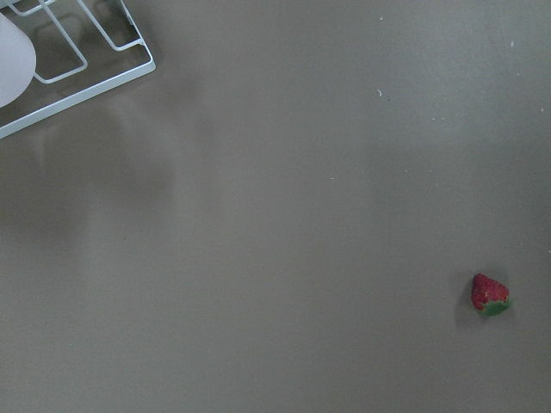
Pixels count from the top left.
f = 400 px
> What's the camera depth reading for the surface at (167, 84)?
Somewhere near 39.2 cm.
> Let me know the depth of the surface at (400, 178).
The depth is 39.2 cm.
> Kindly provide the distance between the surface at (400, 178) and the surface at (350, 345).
Best guess: 16.5 cm.
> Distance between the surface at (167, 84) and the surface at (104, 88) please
About 5.8 cm, straight-line.
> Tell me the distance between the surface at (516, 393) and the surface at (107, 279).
Close to 38.0 cm.
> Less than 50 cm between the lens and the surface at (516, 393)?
Yep.
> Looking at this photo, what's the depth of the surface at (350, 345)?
Its depth is about 35.7 cm.
